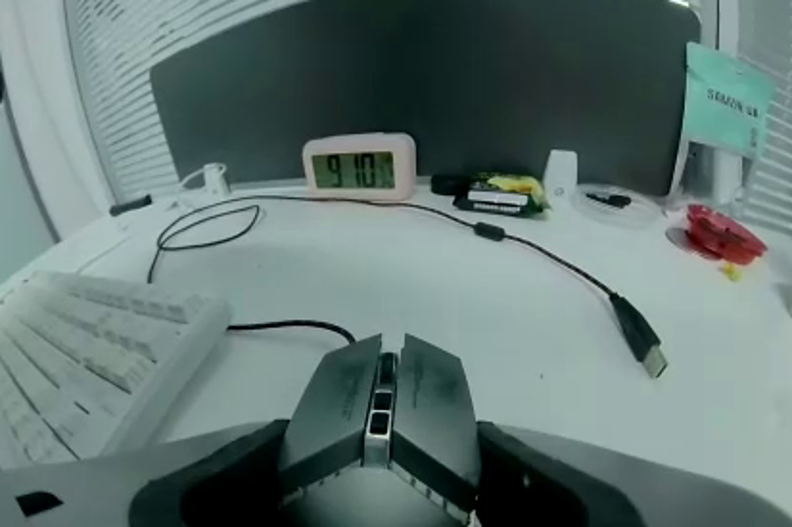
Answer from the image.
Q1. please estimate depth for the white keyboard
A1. 0.117 m

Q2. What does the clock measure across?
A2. 0.075 m

